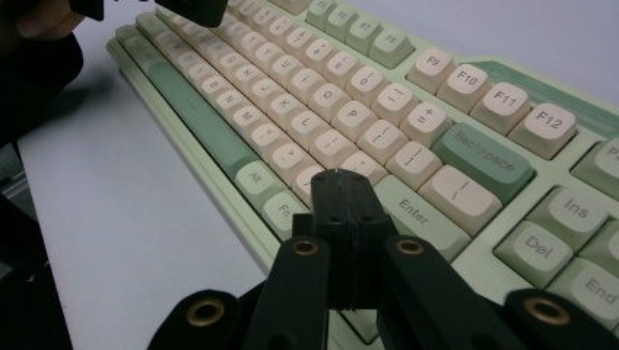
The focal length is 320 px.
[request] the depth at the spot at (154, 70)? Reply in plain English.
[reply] It's 21.2 centimeters away.
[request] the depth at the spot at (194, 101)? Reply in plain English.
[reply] It's 18.5 centimeters away.
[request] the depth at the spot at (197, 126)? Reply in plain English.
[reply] It's 17.6 centimeters away.
